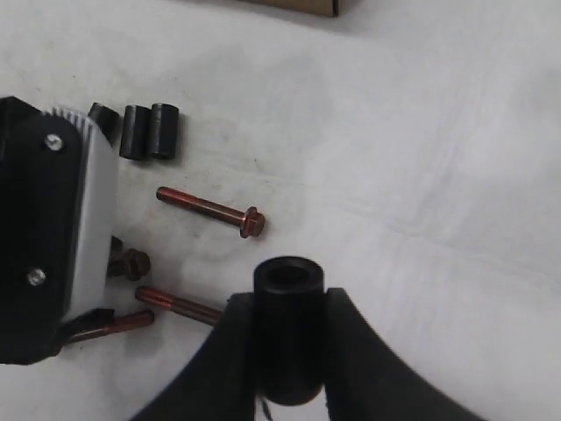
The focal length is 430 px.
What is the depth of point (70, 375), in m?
0.29
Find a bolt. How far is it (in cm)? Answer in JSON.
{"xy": [211, 211], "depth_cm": 27.1}
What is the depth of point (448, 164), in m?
0.26
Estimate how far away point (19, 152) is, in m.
0.15
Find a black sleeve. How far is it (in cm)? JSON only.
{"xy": [288, 337], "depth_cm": 10.3}
